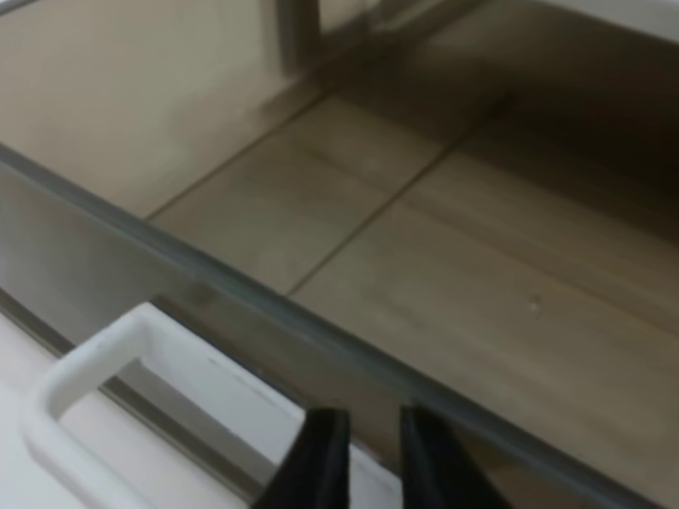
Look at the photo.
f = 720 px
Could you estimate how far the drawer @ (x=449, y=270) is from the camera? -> 24.9 centimetres
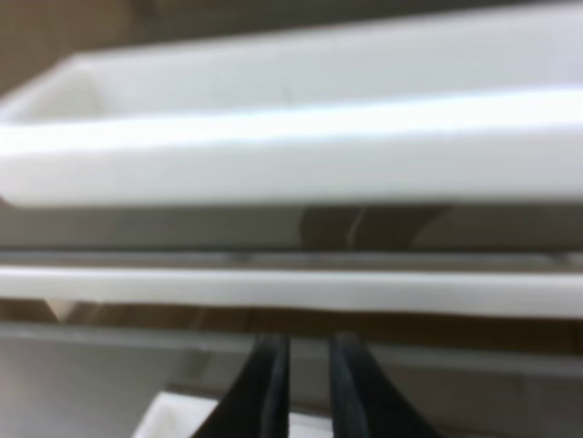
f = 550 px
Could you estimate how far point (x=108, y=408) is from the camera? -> 22.6 centimetres
